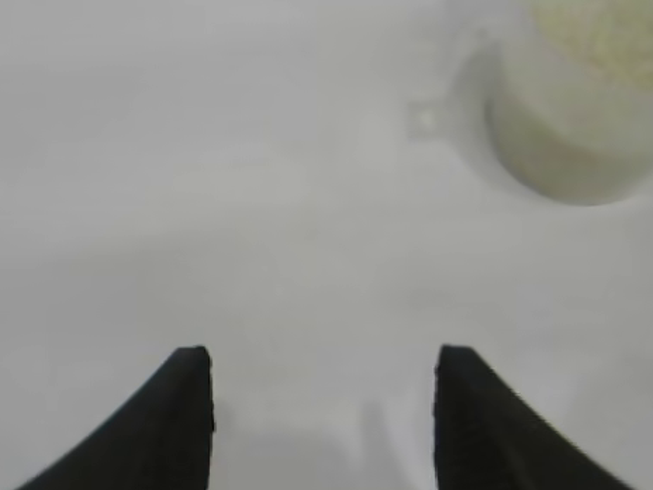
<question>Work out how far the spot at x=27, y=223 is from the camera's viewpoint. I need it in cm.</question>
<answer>26.0</answer>
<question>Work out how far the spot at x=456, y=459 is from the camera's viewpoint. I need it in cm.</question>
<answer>10.9</answer>
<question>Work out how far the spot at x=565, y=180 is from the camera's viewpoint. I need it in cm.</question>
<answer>23.5</answer>
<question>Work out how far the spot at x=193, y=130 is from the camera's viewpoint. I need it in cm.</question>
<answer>27.3</answer>
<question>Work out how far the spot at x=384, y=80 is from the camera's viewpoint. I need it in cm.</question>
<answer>27.5</answer>
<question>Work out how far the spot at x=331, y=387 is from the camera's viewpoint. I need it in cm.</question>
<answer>22.9</answer>
